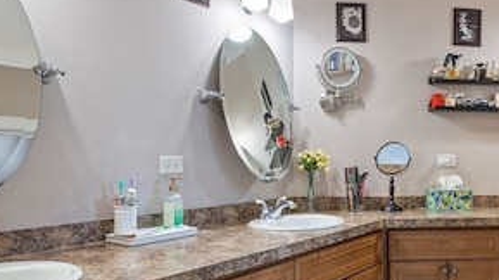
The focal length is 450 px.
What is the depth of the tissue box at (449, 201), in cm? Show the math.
Opposite edges: (424, 200), (473, 200)
Real size: about 30.0 cm
Size in the image = 473 - 424 = 49 px
Distance = focal length * real size / size in the image = 450 * 30.0 / 49 = 275.5 cm
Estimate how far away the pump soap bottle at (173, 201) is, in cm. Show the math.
Opposite edges: (173, 174), (173, 227)
Real size: about 22.5 cm
Size in the image = 227 - 174 = 53 px
Distance = focal length * real size / size in the image = 450 * 22.5 / 53 = 191.0 cm
